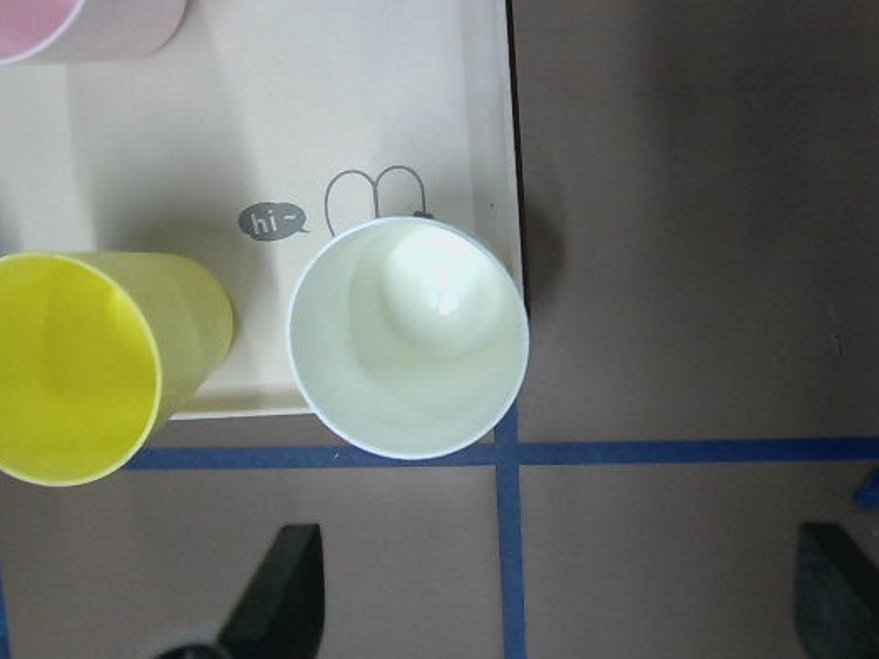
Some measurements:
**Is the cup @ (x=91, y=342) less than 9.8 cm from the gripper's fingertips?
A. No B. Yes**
A.

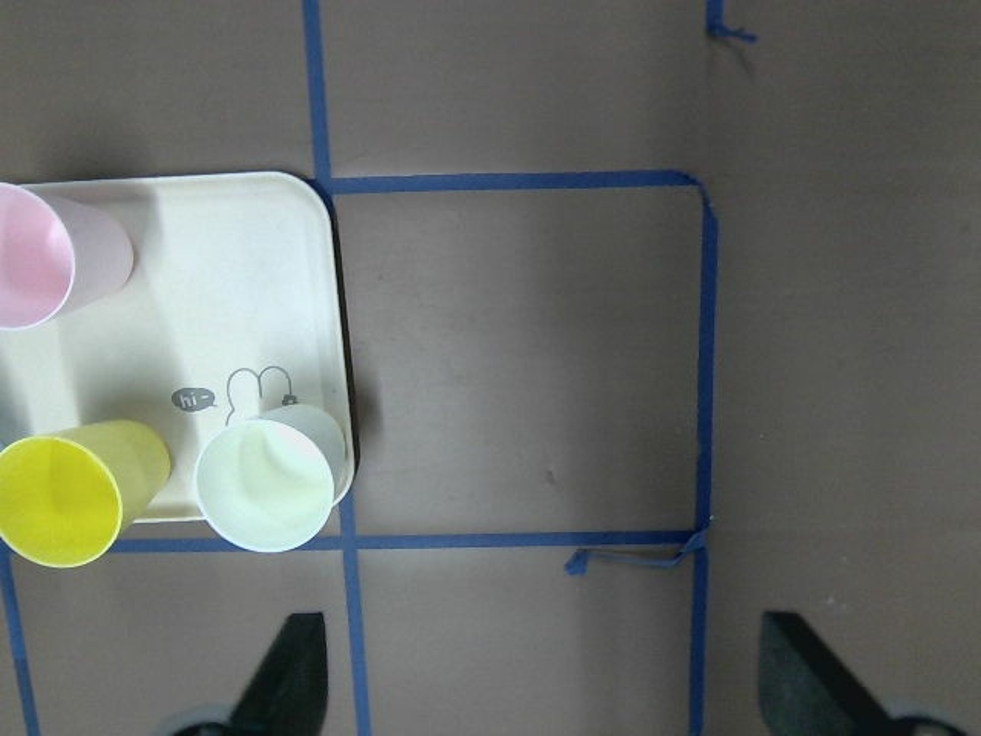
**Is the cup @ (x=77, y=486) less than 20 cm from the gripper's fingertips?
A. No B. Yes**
A.

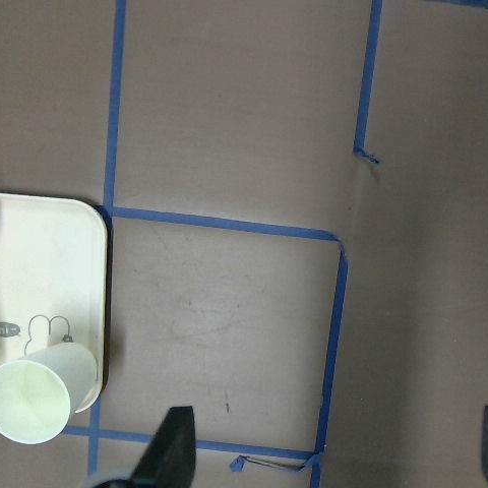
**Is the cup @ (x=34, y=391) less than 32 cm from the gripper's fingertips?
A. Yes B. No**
B.

